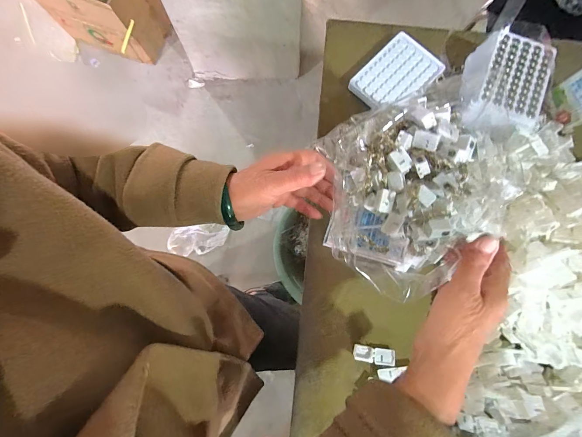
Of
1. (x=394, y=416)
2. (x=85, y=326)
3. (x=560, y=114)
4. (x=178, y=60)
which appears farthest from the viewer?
(x=178, y=60)

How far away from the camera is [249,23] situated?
0.969 meters

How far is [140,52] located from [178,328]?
4.224ft

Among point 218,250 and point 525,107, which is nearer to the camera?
point 525,107

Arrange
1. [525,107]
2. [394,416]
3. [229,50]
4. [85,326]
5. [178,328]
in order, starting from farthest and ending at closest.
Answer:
[229,50]
[525,107]
[178,328]
[394,416]
[85,326]

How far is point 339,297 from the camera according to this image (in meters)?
0.411

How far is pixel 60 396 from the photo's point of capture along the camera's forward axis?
0.490 feet

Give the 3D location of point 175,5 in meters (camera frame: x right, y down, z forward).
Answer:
(-0.367, -0.676, 0.908)

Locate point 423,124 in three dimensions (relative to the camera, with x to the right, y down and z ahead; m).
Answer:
(0.150, -0.106, 0.323)

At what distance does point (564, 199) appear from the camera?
0.370m

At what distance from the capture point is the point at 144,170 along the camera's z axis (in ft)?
0.984

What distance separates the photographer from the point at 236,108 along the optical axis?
1.241 m

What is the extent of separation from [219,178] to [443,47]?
0.469 metres

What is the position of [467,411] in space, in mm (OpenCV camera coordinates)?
(230, 252, 372)

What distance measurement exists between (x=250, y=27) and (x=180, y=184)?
93.0 cm

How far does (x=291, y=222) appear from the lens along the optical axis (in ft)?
3.227

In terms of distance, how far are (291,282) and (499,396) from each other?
26.11 inches

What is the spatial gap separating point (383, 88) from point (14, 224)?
0.470 meters

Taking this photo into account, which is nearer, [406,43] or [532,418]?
[532,418]

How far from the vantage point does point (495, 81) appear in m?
0.401

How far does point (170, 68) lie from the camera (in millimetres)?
1236

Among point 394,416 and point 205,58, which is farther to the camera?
point 205,58

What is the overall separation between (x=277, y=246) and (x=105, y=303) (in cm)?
75.8
